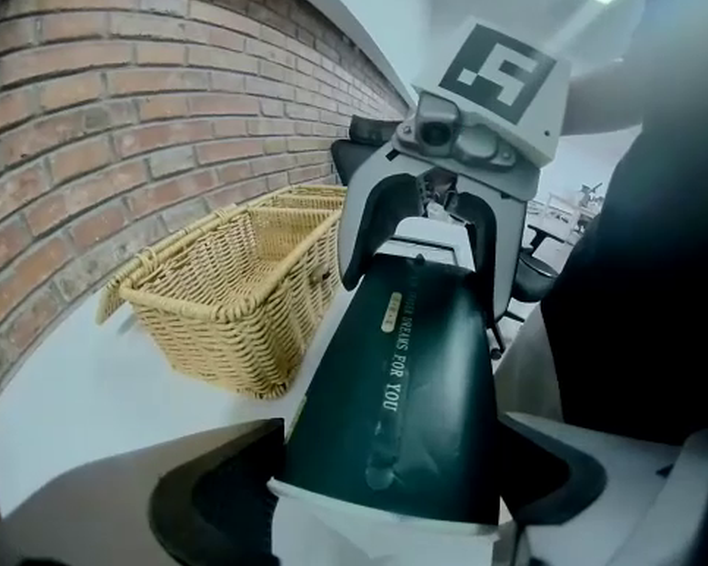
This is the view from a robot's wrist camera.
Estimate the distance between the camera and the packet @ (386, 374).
Its depth is about 3.5 in.
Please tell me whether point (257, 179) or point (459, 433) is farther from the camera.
Point (257, 179) sits farther back.
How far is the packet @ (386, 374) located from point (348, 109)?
approx 52.9 in
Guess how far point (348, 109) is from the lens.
The depth is 40.6 in.
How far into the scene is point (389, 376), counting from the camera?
About 3.5 in.
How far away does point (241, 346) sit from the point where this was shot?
It's 4.7 in away.
